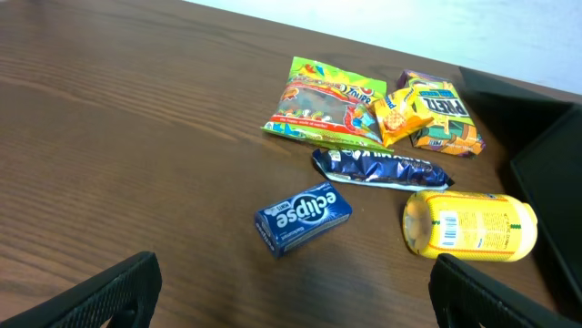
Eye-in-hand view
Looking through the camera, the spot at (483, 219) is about 230 mm away.
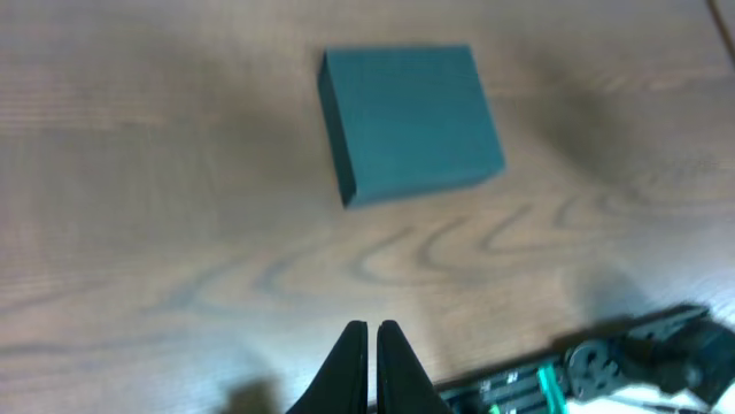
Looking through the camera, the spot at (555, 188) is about 590 mm away.
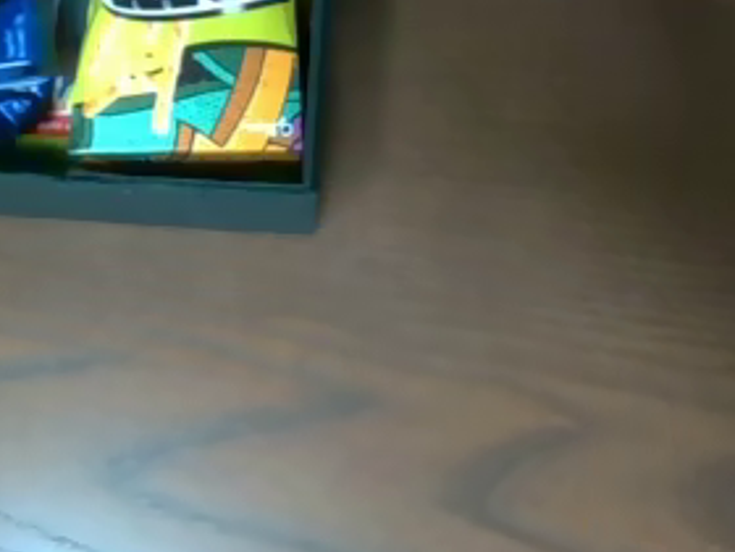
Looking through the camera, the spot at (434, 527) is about 339 mm away.
